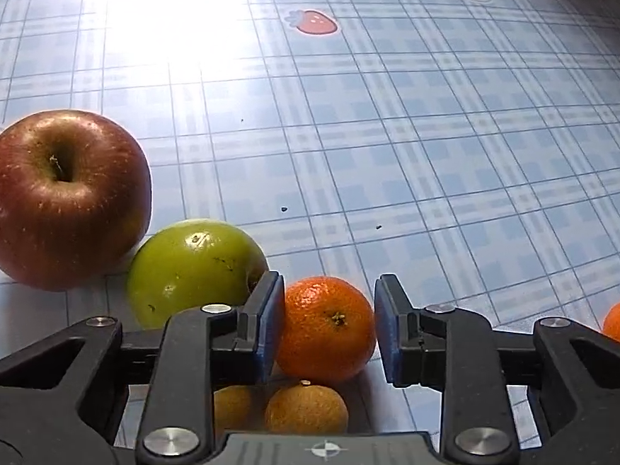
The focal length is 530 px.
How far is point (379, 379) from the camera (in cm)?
18.4
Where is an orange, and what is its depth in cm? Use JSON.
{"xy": [328, 343], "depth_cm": 16.1}
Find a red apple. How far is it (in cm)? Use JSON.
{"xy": [64, 190], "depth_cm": 14.8}
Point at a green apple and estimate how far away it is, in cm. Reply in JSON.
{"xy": [202, 260], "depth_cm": 15.6}
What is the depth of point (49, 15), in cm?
27.4
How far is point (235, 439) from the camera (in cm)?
6.0
